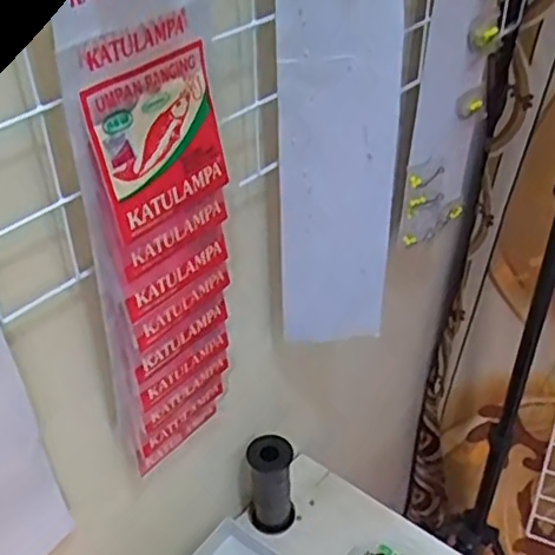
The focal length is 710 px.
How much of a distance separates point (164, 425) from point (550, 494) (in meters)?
0.64

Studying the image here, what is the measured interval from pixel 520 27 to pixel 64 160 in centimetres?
61.0

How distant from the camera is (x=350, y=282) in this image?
662 millimetres

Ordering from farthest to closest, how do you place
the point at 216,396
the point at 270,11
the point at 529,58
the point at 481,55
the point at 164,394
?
the point at 529,58 > the point at 481,55 > the point at 216,396 > the point at 164,394 > the point at 270,11

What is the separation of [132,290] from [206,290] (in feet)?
0.27

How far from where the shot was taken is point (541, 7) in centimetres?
80.3

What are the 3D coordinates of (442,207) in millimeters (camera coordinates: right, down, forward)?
(190, -80, 830)

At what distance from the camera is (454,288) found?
1.04m

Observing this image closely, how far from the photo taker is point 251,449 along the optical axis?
2.449 feet

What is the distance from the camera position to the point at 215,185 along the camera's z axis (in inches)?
19.75

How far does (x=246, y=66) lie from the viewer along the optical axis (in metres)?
0.54

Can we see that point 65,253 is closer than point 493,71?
Yes

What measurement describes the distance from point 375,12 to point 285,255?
0.700 feet

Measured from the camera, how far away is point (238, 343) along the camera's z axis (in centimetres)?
69.2

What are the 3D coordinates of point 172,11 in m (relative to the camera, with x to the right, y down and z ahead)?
(-0.063, -0.159, 0.437)

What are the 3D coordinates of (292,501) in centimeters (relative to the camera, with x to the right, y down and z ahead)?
(1.8, 26.4, 82.8)

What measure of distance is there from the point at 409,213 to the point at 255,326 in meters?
0.23

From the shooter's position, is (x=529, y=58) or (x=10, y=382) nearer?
(x=10, y=382)

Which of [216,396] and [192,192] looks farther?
[216,396]

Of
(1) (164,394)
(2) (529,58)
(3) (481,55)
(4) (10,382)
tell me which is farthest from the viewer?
(2) (529,58)

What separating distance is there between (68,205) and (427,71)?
1.357 feet

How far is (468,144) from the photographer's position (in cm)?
80.8

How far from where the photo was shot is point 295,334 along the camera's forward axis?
0.69 m
